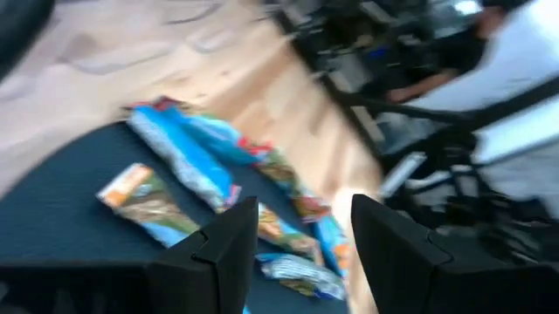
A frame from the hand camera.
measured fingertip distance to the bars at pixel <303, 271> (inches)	8.8
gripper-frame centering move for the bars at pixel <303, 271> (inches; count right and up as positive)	(0.5, -6.5)
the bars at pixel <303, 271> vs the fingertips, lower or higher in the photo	lower
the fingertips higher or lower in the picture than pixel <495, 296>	higher
